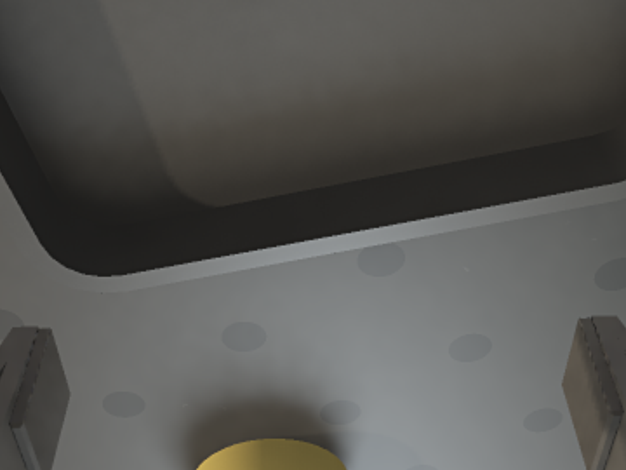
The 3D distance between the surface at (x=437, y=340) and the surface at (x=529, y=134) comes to nine centimetres.
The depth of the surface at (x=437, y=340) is thirty-one centimetres.
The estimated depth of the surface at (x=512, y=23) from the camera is twenty-two centimetres.
